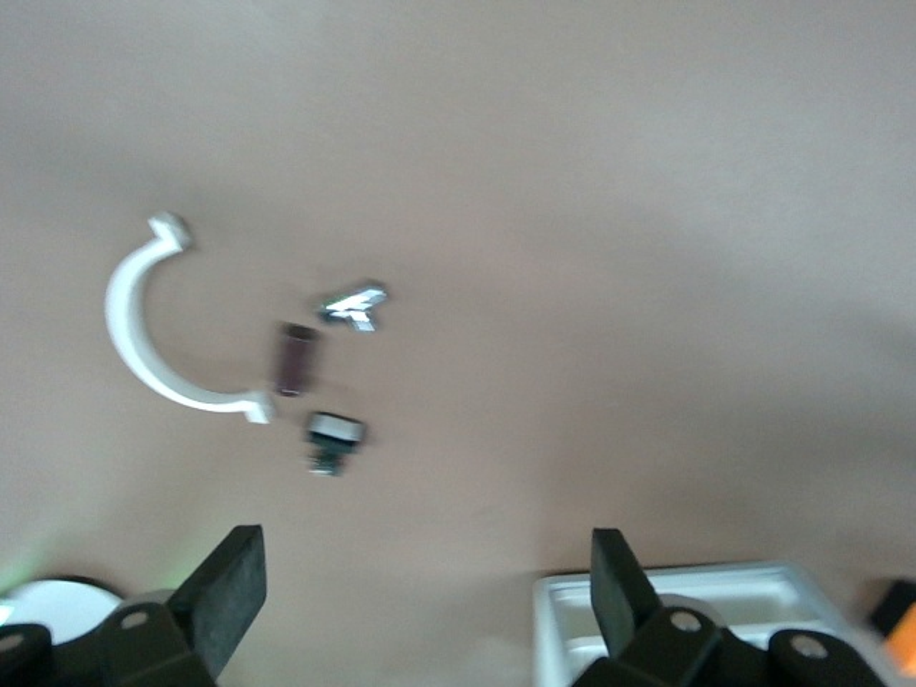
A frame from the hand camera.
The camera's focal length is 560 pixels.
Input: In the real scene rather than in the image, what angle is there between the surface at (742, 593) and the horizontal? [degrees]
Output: Around 27 deg.
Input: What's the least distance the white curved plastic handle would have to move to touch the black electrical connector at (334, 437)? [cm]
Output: Around 3.4cm.
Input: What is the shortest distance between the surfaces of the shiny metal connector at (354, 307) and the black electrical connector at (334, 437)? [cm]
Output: Around 9.3cm.
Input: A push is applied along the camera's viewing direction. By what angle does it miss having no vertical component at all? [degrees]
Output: Around 68 deg.
